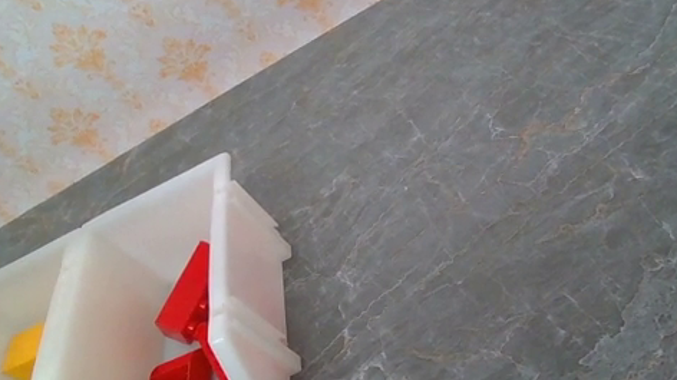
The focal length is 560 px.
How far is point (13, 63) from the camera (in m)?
0.53
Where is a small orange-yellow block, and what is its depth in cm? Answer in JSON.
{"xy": [25, 344], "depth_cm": 40.9}
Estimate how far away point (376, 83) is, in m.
0.47
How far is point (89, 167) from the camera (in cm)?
60.2
